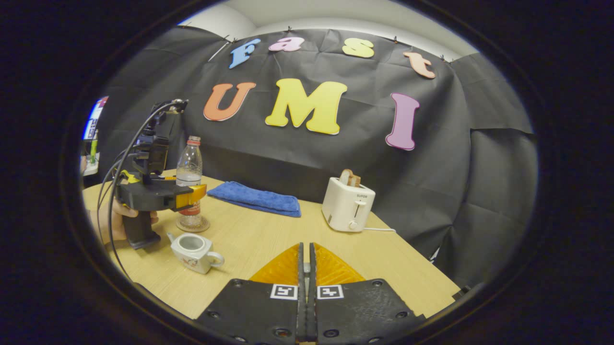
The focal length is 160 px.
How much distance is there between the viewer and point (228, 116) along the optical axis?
0.700 meters

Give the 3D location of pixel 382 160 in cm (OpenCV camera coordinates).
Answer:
(31.9, -7.2, 60.3)

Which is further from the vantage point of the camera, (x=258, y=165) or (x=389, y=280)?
(x=258, y=165)

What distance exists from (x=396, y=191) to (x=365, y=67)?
2.462 feet

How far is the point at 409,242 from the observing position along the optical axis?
1.841 feet

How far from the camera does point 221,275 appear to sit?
0.177 metres

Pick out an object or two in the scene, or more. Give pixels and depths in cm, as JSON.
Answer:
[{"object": "coaster", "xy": [203, 226], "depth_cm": 29.9}]

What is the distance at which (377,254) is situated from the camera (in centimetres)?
32.3

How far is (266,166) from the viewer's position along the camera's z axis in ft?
2.261

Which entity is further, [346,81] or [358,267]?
[346,81]

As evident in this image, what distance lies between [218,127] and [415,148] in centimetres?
98.8

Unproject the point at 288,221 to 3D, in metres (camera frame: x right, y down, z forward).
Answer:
(-0.064, 0.169, 0.475)

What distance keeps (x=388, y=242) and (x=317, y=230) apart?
0.234m

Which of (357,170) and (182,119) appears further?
(182,119)

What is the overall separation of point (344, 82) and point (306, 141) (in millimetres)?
401

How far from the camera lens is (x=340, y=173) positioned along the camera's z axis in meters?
0.648

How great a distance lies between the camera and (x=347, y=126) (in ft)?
2.043

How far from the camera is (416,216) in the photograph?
0.562 meters
